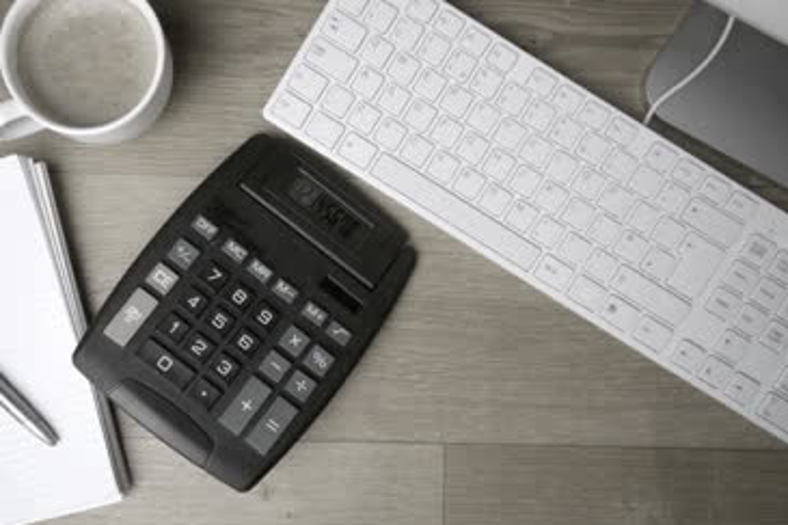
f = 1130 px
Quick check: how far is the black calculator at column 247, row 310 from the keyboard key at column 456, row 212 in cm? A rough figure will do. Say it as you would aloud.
Thirteen centimetres
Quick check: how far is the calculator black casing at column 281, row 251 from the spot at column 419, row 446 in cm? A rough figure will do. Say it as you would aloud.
Fourteen centimetres
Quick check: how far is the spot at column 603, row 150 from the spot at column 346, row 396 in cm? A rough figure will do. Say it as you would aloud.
Twenty centimetres
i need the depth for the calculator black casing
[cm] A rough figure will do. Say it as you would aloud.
Sixty-five centimetres
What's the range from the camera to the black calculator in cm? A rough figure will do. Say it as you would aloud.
Sixty-four centimetres
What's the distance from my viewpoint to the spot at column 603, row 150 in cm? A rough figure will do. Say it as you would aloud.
Sixty-four centimetres
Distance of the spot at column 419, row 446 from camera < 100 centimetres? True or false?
True
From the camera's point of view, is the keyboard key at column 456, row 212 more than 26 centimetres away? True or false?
True
